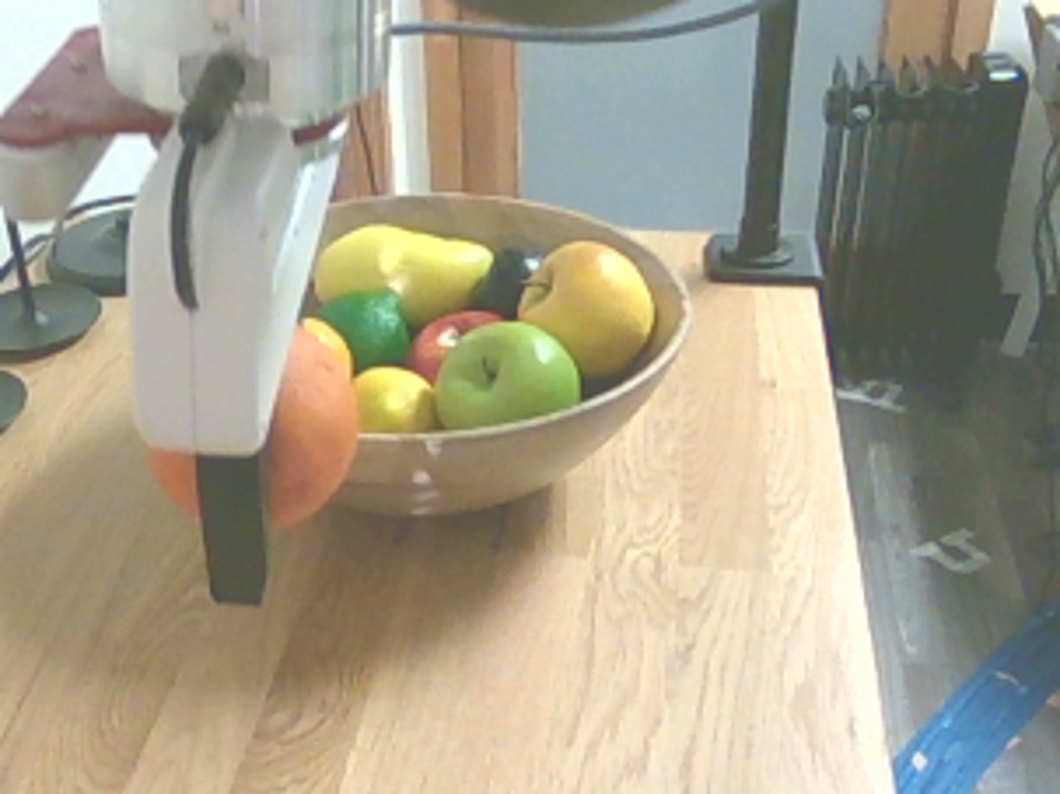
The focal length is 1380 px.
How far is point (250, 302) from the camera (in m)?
0.354
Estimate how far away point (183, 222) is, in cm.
33.7
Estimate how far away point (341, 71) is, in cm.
39.0
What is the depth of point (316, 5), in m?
0.376
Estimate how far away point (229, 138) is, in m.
0.374
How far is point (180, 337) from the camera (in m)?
0.358
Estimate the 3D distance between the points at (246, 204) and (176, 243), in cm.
2.1
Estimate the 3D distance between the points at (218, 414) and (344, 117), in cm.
10.9
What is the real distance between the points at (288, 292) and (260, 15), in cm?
8.3
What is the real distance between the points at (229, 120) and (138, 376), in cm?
7.4
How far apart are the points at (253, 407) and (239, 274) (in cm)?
3.8
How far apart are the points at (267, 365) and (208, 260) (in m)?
0.039
